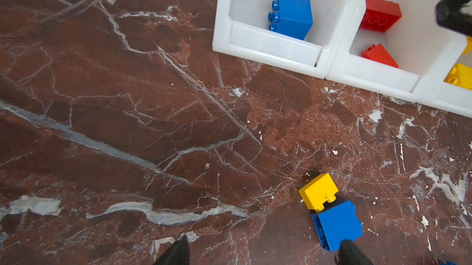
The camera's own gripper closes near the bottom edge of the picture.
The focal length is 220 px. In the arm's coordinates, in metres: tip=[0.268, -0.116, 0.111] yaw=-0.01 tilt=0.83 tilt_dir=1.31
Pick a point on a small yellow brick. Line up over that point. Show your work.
Small yellow brick: pixel (319, 191)
Where the gripper would land: (229, 232)
Gap right in the image ≈ 0.082 m
Gap up in the image ≈ 0.033 m
Image right, in the arm's axes = (cos(yaw), sin(yaw)) = (cos(-0.01), sin(-0.01)) = (1.000, -0.010)
Image up, in the arm's axes = (-sin(yaw), cos(yaw)) = (0.010, 1.000)
Move = gap right * image right + gap up * image up = 0.082 * (1.000, -0.010) + 0.033 * (0.010, 1.000) = (0.082, 0.032) m
New position = tip + move = (0.268, -0.116) + (0.082, 0.032) = (0.350, -0.084) m
Length of the move = sqrt(0.082^2 + 0.032^2) = 0.088 m
Lined up before the move (within 0.02 m)? 0.088 >= 0.02, so no
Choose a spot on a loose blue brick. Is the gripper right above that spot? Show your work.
Loose blue brick: pixel (339, 224)
Where the gripper would land: (229, 232)
Gap right in the image ≈ 0.100 m
Gap up in the image ≈ 0.005 m
Image right, in the arm's axes = (cos(yaw), sin(yaw)) = (cos(-0.01), sin(-0.01)) = (1.000, -0.010)
Image up, in the arm's axes = (-sin(yaw), cos(yaw)) = (0.010, 1.000)
Move = gap right * image right + gap up * image up = 0.100 * (1.000, -0.010) + 0.005 * (0.010, 1.000) = (0.100, 0.004) m
New position = tip + move = (0.268, -0.116) + (0.100, 0.004) = (0.368, -0.112) m
Length of the move = sqrt(0.100^2 + 0.004^2) = 0.100 m
Lined up (within 0.02 m)? 0.100 >= 0.02, so no
